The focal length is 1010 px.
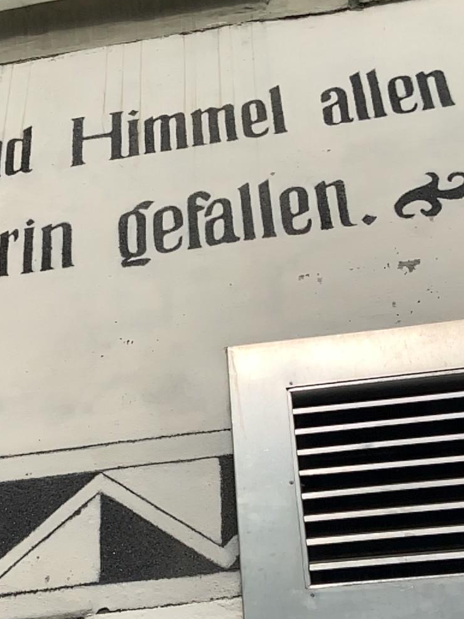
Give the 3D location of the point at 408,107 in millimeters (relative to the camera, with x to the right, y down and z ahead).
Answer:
(352, -400, 2076)

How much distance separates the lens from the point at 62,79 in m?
2.30

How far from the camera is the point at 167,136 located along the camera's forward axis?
6.99ft

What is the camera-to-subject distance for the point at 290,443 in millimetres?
1681

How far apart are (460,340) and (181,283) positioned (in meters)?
0.52

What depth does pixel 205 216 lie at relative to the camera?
77.8 inches

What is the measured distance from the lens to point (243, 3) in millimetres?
2352

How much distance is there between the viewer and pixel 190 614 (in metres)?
1.52

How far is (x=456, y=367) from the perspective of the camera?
1.72 metres

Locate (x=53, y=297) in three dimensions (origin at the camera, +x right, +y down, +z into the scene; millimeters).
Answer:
(-339, -23, 1921)

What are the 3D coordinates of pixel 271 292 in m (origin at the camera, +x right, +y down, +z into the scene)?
(0.07, -0.03, 1.85)

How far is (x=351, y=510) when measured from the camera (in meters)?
1.60

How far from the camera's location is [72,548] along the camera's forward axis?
161cm
